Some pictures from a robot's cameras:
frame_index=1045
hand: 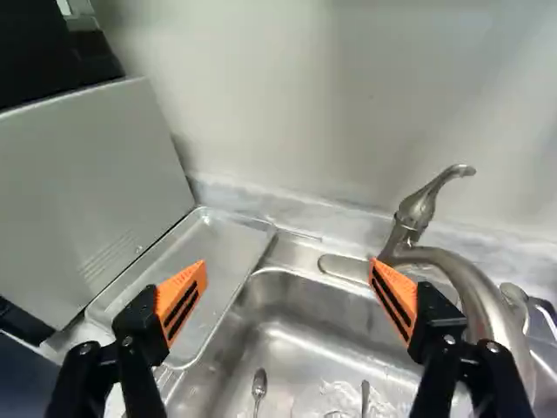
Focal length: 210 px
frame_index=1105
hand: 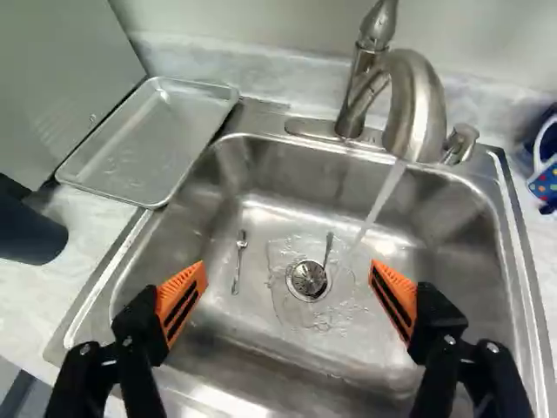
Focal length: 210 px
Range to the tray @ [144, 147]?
~16.5in

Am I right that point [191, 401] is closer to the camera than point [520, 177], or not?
yes

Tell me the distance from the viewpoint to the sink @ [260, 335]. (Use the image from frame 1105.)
~17.9in

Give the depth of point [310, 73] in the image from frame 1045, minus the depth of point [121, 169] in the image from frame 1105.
-2.2in

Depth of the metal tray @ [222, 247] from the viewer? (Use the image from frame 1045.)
~19.2in

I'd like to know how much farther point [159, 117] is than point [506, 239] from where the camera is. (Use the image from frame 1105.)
~5.3in

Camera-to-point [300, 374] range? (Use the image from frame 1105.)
~16.0in

